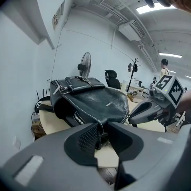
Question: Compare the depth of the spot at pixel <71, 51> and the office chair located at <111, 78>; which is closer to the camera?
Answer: I'd say the office chair located at <111, 78>.

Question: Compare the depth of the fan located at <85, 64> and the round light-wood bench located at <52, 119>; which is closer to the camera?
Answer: I'd say the round light-wood bench.

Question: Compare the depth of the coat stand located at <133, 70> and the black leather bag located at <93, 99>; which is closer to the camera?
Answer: I'd say the black leather bag.

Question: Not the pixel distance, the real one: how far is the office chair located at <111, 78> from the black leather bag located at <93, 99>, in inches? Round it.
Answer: Close to 36 inches.

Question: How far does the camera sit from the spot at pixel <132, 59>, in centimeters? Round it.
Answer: 225 centimeters or so.

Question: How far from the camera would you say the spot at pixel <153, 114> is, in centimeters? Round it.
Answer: Its depth is about 11 centimeters.

